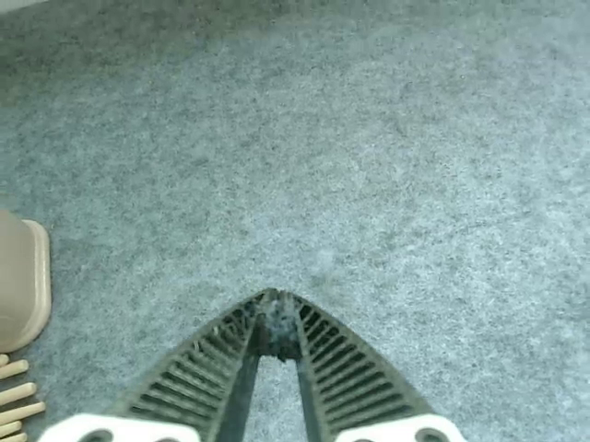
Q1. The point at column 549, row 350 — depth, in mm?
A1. About 183 millimeters

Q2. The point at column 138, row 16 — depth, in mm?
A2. About 314 millimeters

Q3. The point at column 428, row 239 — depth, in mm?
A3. About 214 millimeters

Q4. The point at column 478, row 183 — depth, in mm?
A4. About 228 millimeters

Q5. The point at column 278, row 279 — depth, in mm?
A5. About 207 millimeters

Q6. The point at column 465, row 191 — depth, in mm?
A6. About 226 millimeters

